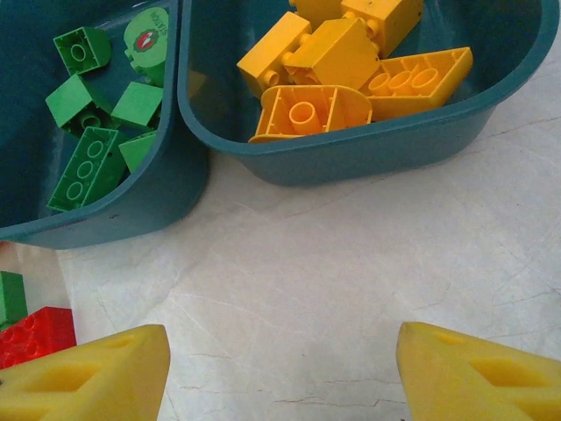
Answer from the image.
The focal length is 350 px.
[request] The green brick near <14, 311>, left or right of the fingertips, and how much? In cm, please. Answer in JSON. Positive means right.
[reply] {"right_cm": -17.8}
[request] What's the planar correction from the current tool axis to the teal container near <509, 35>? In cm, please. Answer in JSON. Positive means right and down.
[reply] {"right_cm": 10.3, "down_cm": -7.6}
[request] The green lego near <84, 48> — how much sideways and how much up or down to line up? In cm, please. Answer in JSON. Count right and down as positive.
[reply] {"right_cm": -16.5, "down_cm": -6.9}
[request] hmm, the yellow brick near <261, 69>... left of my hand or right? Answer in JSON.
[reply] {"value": "left"}
